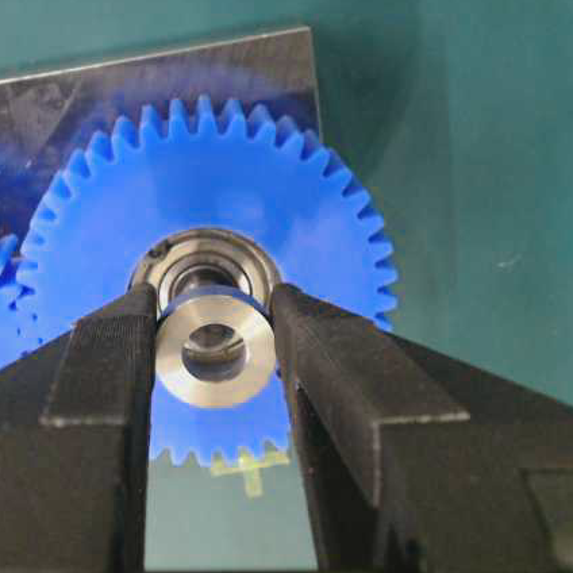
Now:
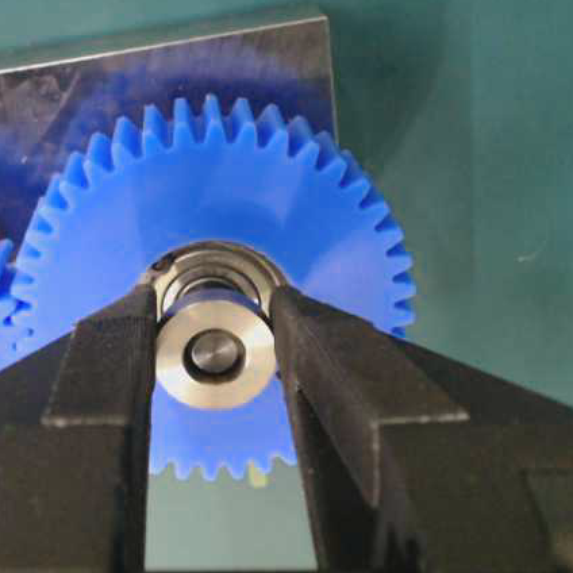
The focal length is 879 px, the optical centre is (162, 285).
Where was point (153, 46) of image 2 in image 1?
[149, 56]
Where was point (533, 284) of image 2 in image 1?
[514, 289]
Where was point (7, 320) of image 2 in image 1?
[12, 305]
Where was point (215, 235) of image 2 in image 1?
[208, 222]
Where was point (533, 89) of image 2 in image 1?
[506, 101]
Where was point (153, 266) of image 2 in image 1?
[150, 253]
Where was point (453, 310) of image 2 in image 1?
[438, 314]
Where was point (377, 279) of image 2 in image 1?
[360, 265]
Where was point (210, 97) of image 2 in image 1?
[202, 98]
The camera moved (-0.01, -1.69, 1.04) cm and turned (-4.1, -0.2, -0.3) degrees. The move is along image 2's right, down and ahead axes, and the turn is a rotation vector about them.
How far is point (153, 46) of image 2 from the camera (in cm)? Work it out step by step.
Match in image 1: (149, 56)
Lens distortion: small
With the camera's turn undone = (149, 56) rotated by (4.1, 0.2, 0.3) degrees = (153, -13)
Disparity in y = -13 - 46 = -59 px
Pixels from centre = -13 - 285 = -298 px
Depth = (focal length · move down - pixels from centre · move ahead) / disparity = (879 · (-1.69) - (-298) · 1.04) / (-59) = (-1485.51 - (-309.92)) / (-59) = -1175.59 / (-59) = 19.9 cm
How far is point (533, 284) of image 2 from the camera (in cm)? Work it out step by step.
Match in image 1: (514, 289)
Lens distortion: small
With the camera's turn undone = (514, 289) rotated by (4.1, 0.2, 0.3) degrees = (518, 228)
Disparity in y = 228 - 284 = -56 px
Pixels from centre = 228 - 285 = -57 px
Depth = (focal length · move down - pixels from centre · move ahead) / disparity = (879 · (-1.69) - (-57) · 1.04) / (-56) = (-1485.51 - (-59.28)) / (-56) = -1426.23 / (-56) = 25.5 cm
